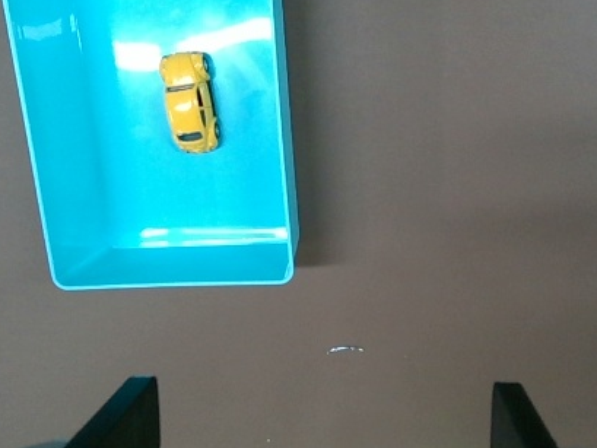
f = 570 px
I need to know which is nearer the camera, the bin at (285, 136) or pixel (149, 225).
The bin at (285, 136)
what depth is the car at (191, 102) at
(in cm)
58.2 centimeters
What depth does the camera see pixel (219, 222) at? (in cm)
65.1 centimeters
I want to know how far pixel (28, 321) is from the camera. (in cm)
71.7 centimeters
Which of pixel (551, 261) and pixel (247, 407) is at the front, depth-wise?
Pixel (551, 261)
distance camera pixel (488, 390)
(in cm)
65.6 centimeters
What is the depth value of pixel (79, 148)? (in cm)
61.9 centimeters
